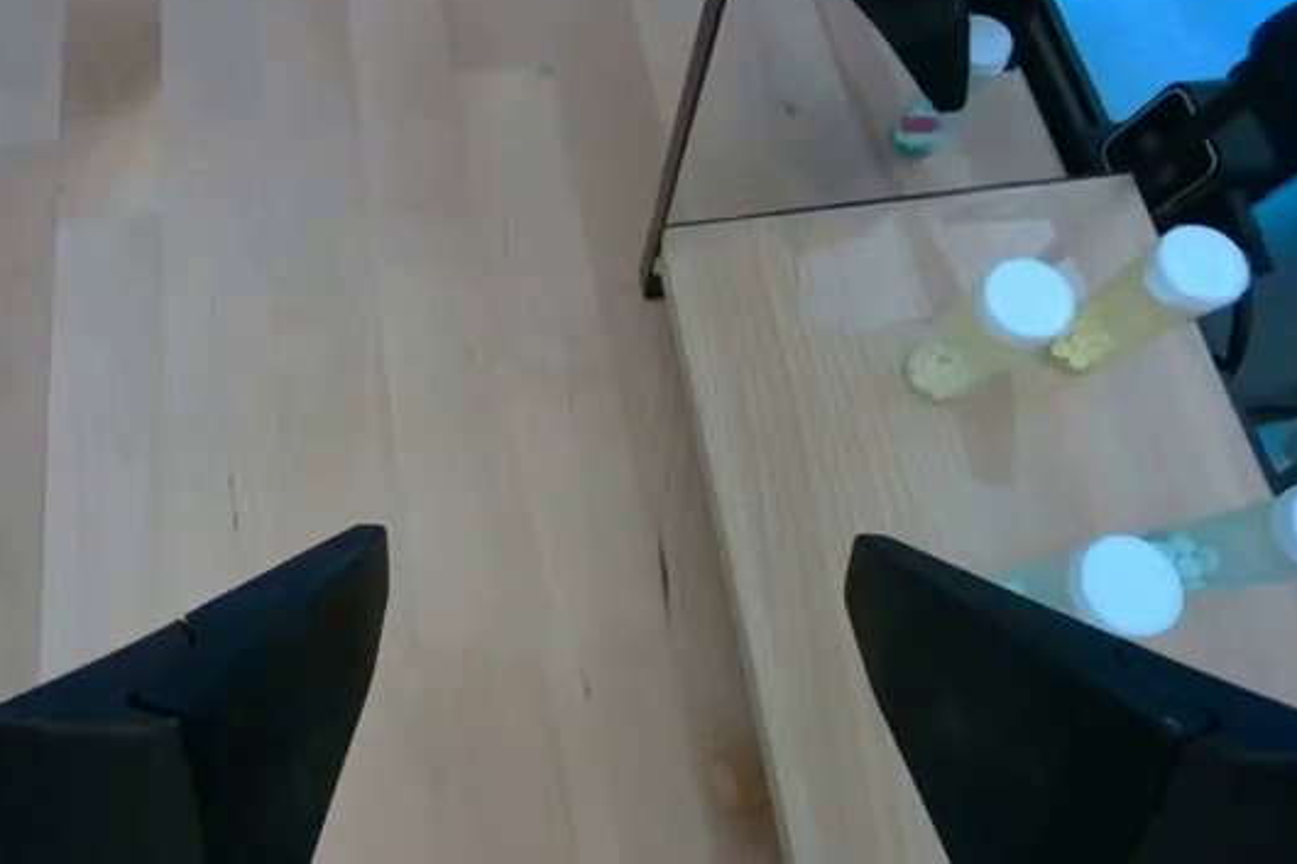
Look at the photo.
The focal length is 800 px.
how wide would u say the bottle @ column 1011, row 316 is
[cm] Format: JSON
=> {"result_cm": 2.7}
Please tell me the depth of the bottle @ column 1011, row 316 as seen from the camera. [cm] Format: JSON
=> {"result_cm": 23.0}
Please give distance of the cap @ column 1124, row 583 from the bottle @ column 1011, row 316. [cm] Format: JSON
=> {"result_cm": 7.9}
